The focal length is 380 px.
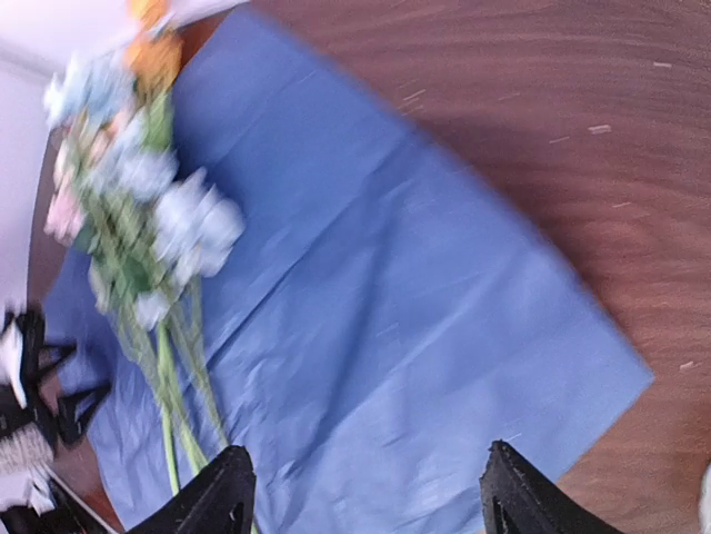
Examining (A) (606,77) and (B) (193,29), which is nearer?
(A) (606,77)

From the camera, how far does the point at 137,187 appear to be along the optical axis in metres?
0.273

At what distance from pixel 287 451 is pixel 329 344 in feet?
0.328

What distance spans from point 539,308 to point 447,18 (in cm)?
23.0

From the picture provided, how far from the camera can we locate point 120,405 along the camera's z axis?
0.352 metres

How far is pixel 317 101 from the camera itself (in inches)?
11.14

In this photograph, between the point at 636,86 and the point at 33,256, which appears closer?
the point at 636,86

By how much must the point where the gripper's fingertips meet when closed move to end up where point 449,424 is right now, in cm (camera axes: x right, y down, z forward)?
(5.2, 4.2, 12.0)

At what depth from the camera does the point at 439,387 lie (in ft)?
0.702

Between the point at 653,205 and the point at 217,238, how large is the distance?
1.060ft

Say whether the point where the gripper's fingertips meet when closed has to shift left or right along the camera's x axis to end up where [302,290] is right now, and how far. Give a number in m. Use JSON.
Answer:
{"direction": "left", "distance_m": 0.044}

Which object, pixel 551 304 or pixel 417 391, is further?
pixel 417 391

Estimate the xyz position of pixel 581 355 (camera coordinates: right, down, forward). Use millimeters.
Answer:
(128, 53, 189)

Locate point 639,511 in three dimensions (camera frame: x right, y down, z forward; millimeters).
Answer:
(203, 179, 180)

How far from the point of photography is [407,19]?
0.263m

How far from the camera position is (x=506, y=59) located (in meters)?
0.235

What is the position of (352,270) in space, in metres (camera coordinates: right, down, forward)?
(-0.006, 0.004, 0.257)

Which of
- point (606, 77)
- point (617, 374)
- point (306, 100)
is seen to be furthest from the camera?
point (306, 100)

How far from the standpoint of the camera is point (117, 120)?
28.9 cm

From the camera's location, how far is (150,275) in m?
0.285

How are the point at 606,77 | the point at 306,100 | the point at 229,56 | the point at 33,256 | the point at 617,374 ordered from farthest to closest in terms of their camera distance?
1. the point at 33,256
2. the point at 229,56
3. the point at 306,100
4. the point at 606,77
5. the point at 617,374

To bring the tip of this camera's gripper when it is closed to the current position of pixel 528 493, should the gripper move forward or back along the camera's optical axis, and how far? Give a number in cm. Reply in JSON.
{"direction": "back", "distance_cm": 2.7}

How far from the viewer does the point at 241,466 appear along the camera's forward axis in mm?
90

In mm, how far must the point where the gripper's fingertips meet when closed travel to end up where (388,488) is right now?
167

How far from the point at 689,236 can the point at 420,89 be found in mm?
220

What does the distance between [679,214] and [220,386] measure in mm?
381

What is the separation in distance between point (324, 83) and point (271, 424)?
0.278 meters
